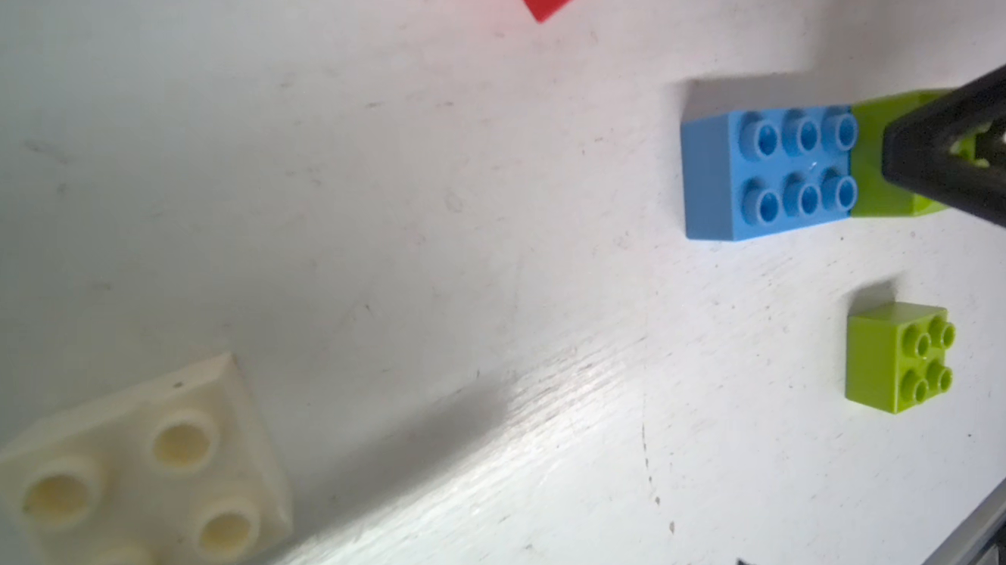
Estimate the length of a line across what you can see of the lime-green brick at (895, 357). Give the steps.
Actual span ~ 3.5 cm
Opposite edges: (847, 356), (945, 359)
Span in pixels = sqrt((945 - 847)**2 + (359 - 356)**2) = 98 px
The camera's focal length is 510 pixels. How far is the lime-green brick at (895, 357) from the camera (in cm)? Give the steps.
Depth = focal length * actual span / span in pixels = 510 * 3.5 / 98 = 18.2 cm
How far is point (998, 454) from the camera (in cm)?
27.1
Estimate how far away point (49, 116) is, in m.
0.08
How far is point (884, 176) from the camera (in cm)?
14.8
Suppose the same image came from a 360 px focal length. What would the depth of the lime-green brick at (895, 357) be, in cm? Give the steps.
Depth = focal length * actual span / span in pixels = 360 * 3.5 / 98 = 12.9 cm
